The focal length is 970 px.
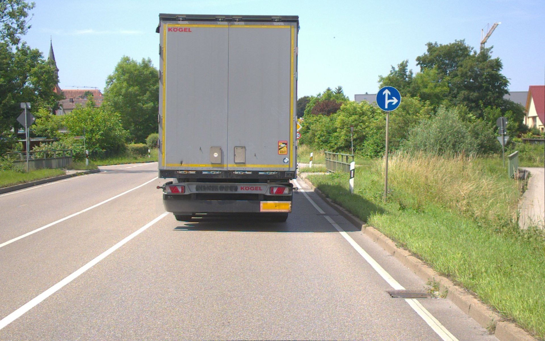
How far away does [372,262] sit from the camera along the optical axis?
1320 cm

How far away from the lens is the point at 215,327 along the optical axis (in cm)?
843

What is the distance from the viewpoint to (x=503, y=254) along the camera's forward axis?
1203cm

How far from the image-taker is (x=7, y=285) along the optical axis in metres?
10.9

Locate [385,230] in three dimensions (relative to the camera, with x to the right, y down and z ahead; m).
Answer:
(1.98, 1.09, 16.80)

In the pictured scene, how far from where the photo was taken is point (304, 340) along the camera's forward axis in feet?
26.0

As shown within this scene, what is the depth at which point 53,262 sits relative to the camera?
12.9 metres

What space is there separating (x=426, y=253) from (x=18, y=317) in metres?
5.65

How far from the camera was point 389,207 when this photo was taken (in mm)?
20804

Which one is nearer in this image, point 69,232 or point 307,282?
point 307,282

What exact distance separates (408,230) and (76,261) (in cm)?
506

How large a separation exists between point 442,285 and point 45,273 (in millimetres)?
4774

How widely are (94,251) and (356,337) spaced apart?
23.2ft

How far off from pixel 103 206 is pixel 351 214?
6.43 m

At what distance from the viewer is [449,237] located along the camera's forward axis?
14.2 m

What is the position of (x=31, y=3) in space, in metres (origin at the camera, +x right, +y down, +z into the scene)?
(-13.88, -9.42, 56.46)

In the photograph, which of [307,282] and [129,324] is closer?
[129,324]

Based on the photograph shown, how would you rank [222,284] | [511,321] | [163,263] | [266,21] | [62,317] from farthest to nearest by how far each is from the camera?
[266,21] > [163,263] > [222,284] > [62,317] > [511,321]

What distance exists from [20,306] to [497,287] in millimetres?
4536

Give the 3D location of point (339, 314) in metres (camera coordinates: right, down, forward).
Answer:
(0.63, 1.36, 9.00)

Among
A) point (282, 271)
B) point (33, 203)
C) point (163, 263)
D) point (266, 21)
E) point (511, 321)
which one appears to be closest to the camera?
point (511, 321)

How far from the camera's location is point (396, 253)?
14389mm

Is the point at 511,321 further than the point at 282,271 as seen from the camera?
No
